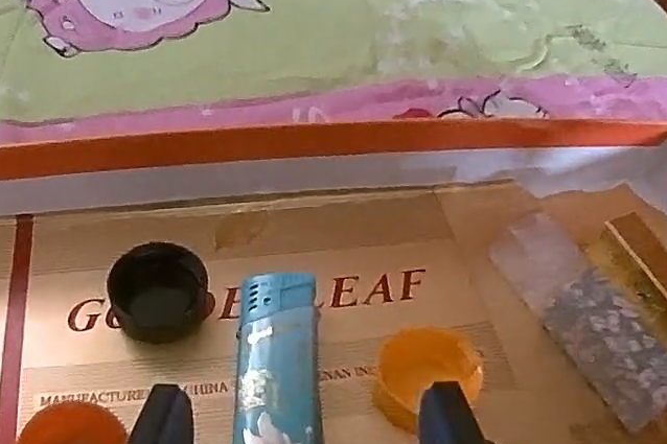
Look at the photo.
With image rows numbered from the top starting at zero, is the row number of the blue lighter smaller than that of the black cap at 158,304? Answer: No
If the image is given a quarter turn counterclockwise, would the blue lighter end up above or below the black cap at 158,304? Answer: Above
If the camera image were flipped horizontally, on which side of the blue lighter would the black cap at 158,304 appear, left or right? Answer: Right
